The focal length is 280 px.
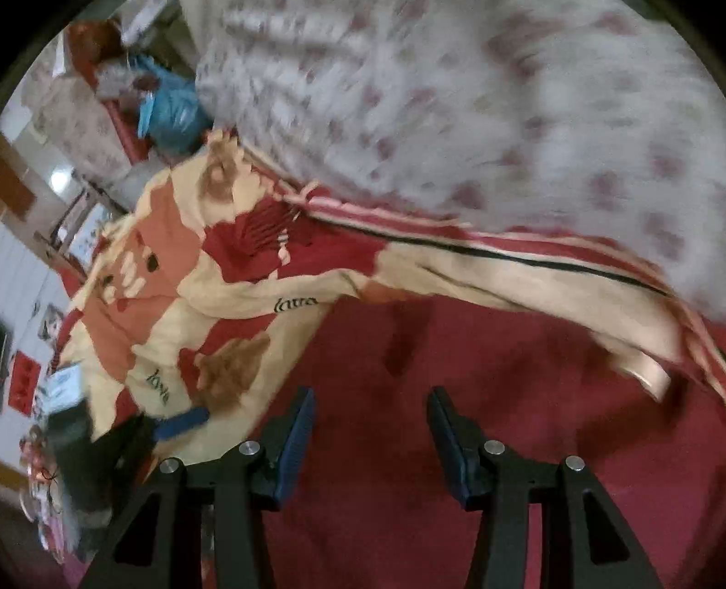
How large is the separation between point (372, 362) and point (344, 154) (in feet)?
0.74

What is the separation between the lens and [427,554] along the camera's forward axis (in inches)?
3.61

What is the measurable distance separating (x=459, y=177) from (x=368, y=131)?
106mm

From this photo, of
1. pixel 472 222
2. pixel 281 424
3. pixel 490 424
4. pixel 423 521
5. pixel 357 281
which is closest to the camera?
pixel 281 424

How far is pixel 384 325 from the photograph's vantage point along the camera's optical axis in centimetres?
19.0

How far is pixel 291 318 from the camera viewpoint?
247 millimetres

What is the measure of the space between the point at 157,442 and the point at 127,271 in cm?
29.3

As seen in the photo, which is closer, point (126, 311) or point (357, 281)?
point (357, 281)

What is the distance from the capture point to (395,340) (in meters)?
0.18

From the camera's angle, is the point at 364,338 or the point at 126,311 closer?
the point at 364,338

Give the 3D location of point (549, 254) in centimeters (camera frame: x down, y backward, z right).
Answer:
(-3.4, -17.8, 14.0)

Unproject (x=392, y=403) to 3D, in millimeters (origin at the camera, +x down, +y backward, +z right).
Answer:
(64, -156, 17)

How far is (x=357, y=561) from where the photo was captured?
0.10m

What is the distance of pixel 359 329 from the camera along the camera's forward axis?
0.19m

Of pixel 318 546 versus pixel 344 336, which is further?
pixel 344 336

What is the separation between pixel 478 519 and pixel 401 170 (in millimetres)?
271

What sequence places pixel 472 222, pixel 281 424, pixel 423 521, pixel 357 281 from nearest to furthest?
1. pixel 281 424
2. pixel 423 521
3. pixel 472 222
4. pixel 357 281

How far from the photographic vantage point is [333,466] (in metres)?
0.14

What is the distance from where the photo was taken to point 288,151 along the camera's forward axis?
0.33 metres

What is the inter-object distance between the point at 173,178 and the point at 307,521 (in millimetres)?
507

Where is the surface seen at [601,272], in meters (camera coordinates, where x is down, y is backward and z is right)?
(-0.021, -0.151, 0.173)

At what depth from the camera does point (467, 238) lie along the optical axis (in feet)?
0.69
